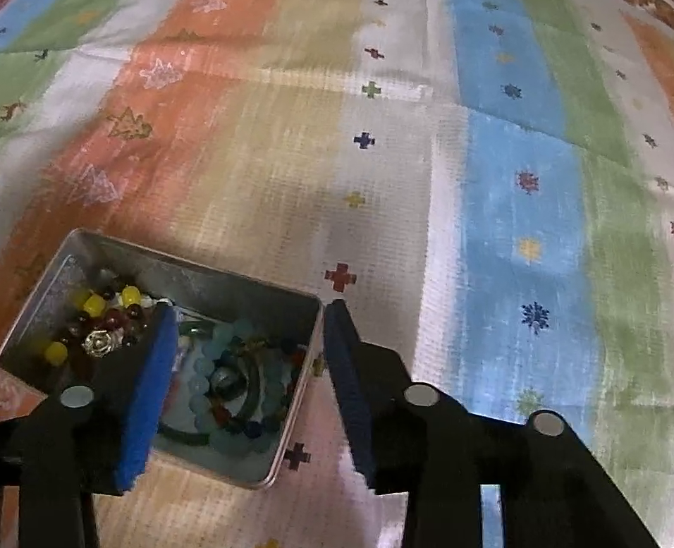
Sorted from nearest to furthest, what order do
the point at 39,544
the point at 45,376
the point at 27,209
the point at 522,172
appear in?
the point at 39,544 → the point at 45,376 → the point at 27,209 → the point at 522,172

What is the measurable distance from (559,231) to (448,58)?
7.90 inches

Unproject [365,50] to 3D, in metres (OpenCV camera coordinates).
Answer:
(0.033, -0.206, 0.369)

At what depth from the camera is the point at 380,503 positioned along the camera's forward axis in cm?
20.5

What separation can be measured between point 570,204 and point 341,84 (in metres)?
0.22

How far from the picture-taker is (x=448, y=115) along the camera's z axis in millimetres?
338

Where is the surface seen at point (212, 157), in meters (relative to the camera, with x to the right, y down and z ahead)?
(-0.092, -0.086, 0.305)

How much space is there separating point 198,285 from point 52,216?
0.14 metres

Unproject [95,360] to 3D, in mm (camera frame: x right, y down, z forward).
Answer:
(-139, 55, 225)

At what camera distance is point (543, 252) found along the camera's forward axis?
0.30 meters

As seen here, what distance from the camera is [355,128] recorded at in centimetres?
32.7

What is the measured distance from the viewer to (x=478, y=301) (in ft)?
0.90

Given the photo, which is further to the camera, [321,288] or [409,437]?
[321,288]

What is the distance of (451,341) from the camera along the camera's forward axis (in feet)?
0.85

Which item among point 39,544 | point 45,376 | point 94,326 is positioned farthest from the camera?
point 94,326

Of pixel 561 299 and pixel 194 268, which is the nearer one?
pixel 194 268

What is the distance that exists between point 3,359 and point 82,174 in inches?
6.71

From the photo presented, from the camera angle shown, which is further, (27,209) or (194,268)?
(27,209)

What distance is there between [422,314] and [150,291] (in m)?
0.16

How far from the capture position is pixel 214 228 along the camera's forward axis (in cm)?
28.0

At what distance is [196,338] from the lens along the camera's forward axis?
0.24m

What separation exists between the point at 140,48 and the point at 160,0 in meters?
0.10

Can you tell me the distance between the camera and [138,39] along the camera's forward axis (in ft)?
1.16
